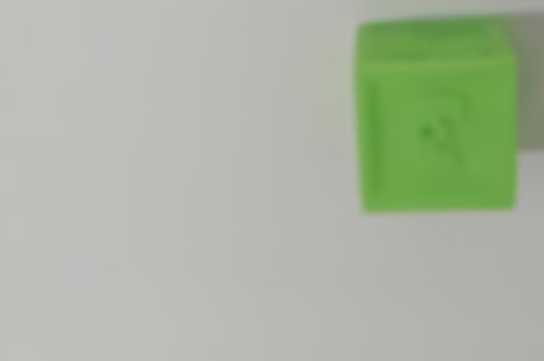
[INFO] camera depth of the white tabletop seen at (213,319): 42 cm
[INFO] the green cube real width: 5 cm
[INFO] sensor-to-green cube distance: 34 cm
